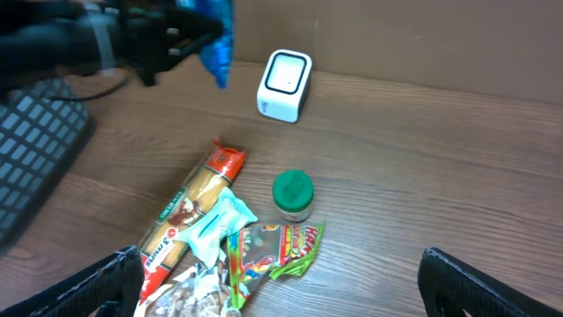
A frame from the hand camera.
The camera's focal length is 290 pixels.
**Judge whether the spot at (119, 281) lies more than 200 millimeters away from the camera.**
no

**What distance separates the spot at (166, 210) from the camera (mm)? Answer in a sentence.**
The spot at (166, 210) sits about 507 millimeters away.

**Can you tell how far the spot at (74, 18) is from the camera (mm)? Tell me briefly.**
Maybe 230 millimeters.

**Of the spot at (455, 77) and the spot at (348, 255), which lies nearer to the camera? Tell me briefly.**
the spot at (348, 255)

